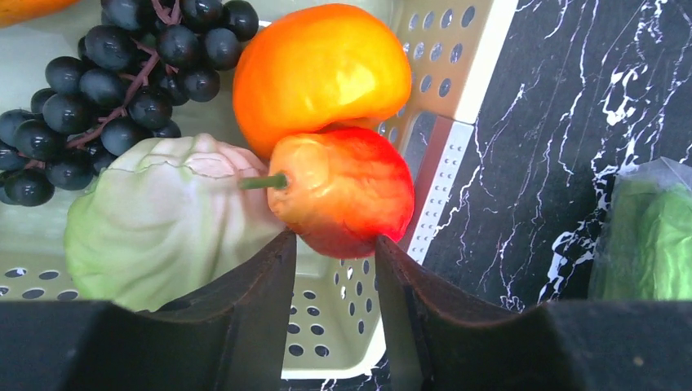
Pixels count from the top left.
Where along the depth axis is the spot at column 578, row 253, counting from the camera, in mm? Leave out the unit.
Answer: 314
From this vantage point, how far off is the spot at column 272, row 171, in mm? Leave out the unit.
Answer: 136
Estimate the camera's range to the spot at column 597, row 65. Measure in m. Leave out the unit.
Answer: 0.246
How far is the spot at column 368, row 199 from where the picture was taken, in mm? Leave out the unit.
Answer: 135
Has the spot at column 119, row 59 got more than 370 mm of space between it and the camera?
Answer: No.
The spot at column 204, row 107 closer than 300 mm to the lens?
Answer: Yes.
